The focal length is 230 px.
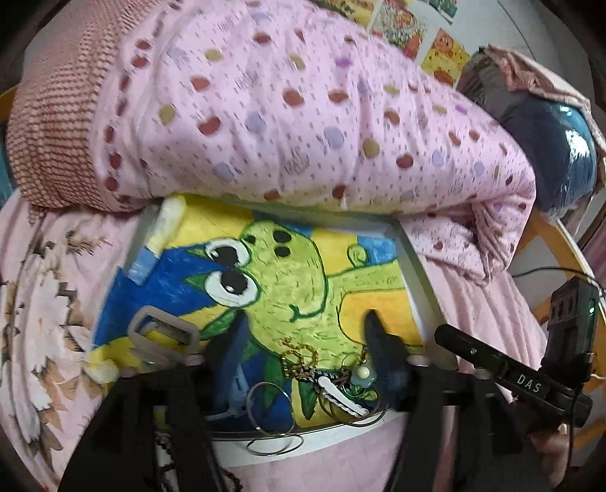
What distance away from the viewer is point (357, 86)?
18.2 cm

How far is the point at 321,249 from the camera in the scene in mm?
298

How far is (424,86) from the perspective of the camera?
0.22 metres

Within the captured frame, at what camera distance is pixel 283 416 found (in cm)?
16.2

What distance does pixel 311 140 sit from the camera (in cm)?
18.3

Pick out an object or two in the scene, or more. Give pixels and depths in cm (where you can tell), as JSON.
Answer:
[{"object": "gold chain", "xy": [297, 354]}, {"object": "flower hair clip", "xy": [360, 375], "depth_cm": 18.3}, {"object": "painted board", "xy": [265, 273], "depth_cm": 25.2}, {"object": "grey buckle", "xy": [163, 333], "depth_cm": 17.3}, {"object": "rolled pink spotted quilt", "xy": [284, 114], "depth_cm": 16.9}]

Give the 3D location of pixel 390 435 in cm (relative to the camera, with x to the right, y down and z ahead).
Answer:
(8.8, 18.3, 17.2)

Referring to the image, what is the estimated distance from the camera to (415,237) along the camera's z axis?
1.186 feet

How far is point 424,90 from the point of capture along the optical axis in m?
0.21

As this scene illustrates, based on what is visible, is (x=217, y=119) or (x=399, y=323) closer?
(x=217, y=119)

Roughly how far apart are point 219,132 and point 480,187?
30.3 centimetres

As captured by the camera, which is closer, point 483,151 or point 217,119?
point 217,119

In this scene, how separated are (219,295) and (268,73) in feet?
0.71

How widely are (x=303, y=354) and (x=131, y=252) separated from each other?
0.20m

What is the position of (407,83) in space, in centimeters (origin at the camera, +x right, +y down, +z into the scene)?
(12.5, -20.8, 20.3)

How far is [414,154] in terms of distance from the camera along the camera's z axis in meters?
0.20

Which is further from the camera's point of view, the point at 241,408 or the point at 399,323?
the point at 399,323

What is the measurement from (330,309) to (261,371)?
101 mm
